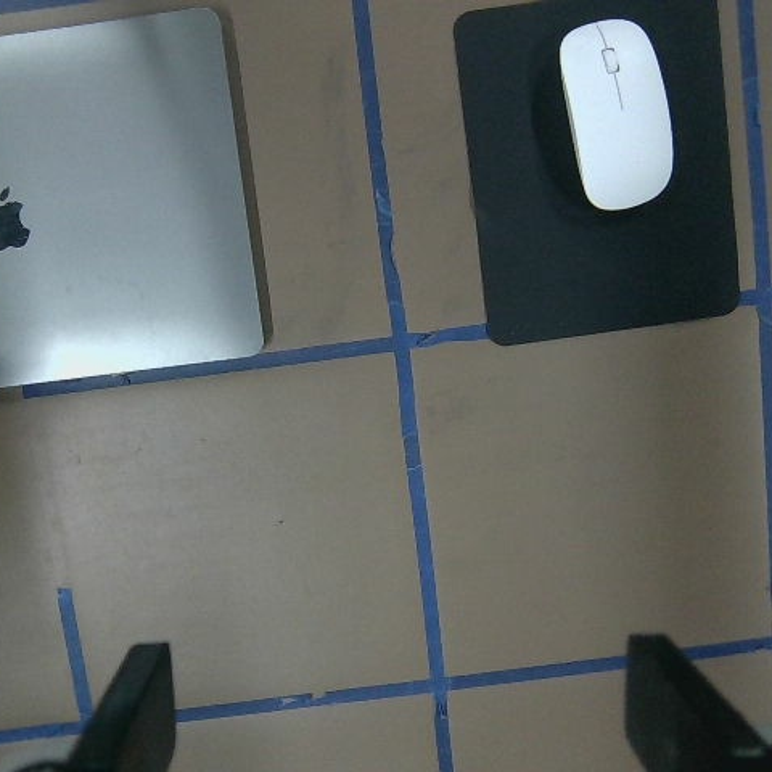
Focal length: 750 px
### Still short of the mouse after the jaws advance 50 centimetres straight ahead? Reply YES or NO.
NO.

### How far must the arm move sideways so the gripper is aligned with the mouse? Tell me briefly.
Maybe 15.3 centimetres right.

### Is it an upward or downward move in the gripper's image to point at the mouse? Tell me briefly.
Up in the wrist-cam view.

